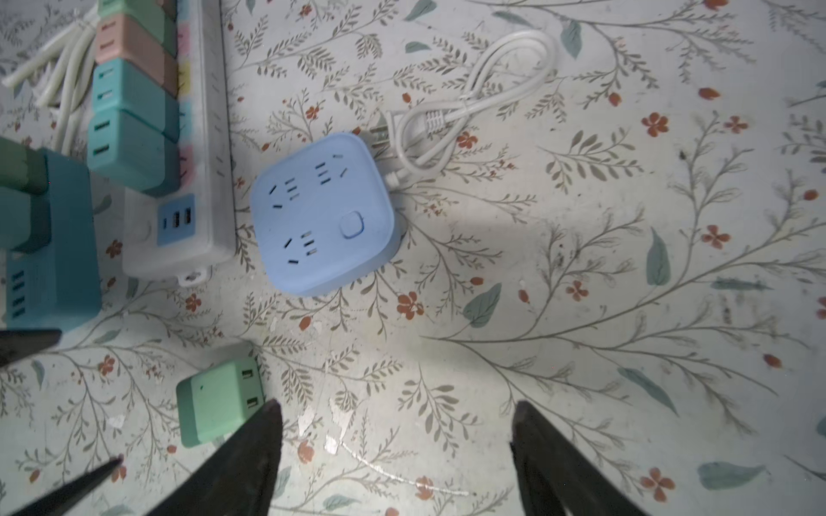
In image coordinates, the gripper lies on the following side of the plug at (214, 402): right.
Sliding the plug at (214, 402) over to the blue square socket block at (322, 214) would move it in the image in this vertical direction: up.
In image coordinates, the gripper lies on the following side of the blue square socket block at (322, 214): right.
